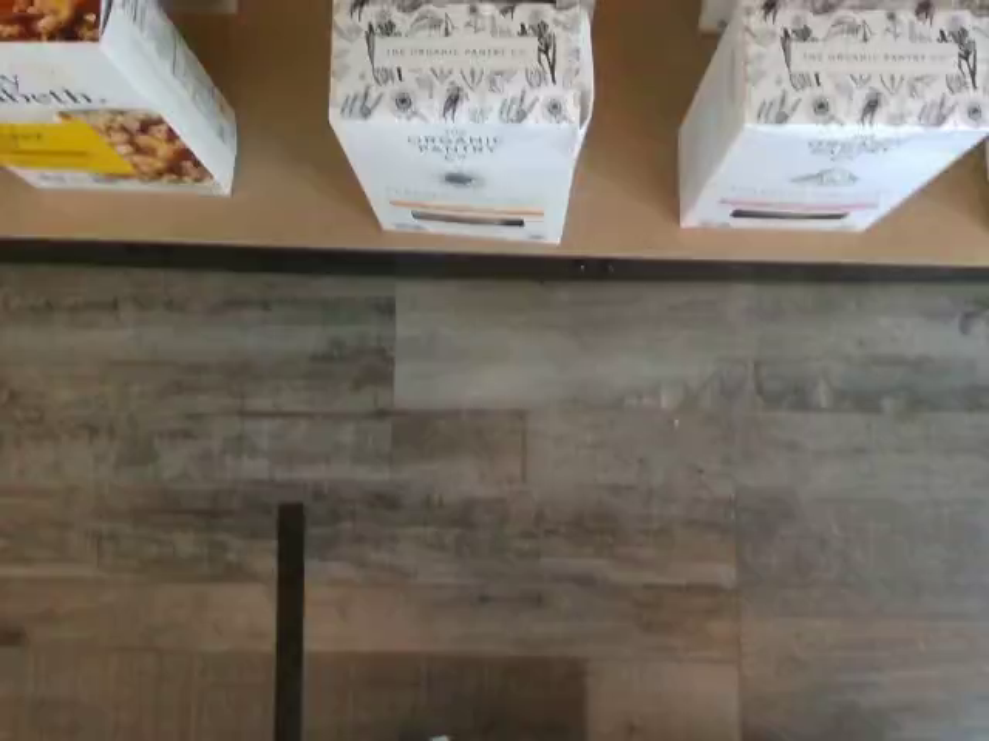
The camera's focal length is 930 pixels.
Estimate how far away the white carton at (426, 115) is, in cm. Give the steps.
Physical size ≈ 12.2 cm
Edges: (330, 111), (588, 124)
Size in the image = √((588 − 330)² + (124 − 111)²) = 258 px
Distance = focal length × physical size ÷ size in the image = 930 × 12.2 ÷ 258 = 44.0 cm
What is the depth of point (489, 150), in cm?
47.1
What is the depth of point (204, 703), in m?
0.654
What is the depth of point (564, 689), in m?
0.651
